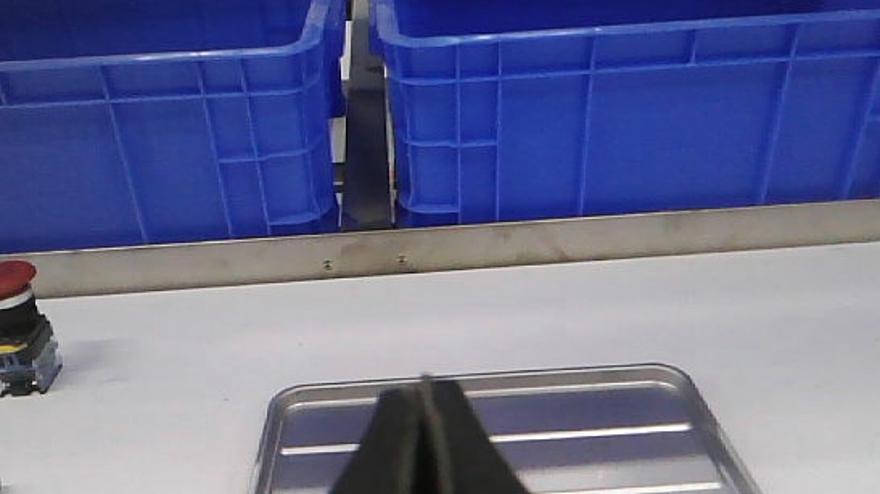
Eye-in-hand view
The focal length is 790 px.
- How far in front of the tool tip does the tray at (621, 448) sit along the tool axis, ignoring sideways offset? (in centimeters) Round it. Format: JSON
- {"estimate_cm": 25}
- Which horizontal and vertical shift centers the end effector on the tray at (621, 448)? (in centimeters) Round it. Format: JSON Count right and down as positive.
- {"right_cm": 11, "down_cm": 18}
